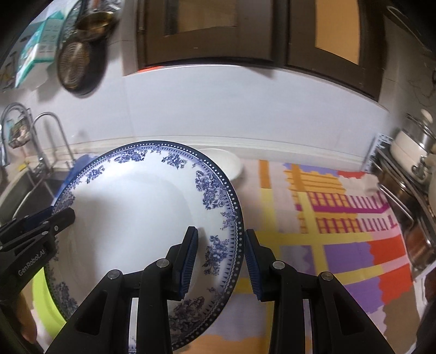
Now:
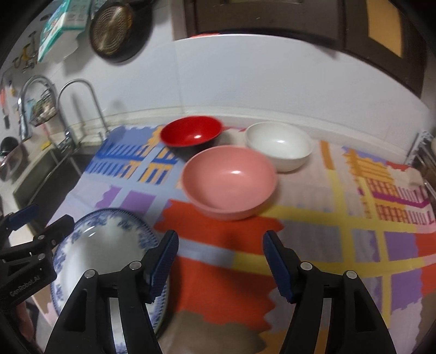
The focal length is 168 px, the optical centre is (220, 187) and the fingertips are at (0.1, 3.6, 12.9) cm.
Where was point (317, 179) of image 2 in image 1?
[248, 199]
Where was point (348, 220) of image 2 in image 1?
[277, 238]
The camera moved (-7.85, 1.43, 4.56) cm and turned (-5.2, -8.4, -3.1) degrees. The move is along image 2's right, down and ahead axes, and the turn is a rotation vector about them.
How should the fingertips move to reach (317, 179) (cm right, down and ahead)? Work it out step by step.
Match in image 1: (248, 199)
Lens distortion: too large to triangulate
Depth ≈ 28.1 cm
Right of the camera ≈ 18.3 cm
Down from the camera ≈ -1.6 cm
From the fingertips = (right, down, depth) - fingertips = (18.3, -1.6, 28.1) - (0.1, 3.6, 12.9) = (18.2, -5.2, 15.2) cm
Would closing now pinch that exact spot? no
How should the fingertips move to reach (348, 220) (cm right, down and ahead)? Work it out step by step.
Match in image 1: (277, 238)
Lens distortion: too large to triangulate
Depth ≈ 21.5 cm
Right of the camera ≈ 21.0 cm
Down from the camera ≈ 5.5 cm
From the fingertips = (right, down, depth) - fingertips = (21.0, 5.5, 21.5) - (0.1, 3.6, 12.9) = (20.9, 1.9, 8.6) cm
Would closing now pinch that exact spot? no
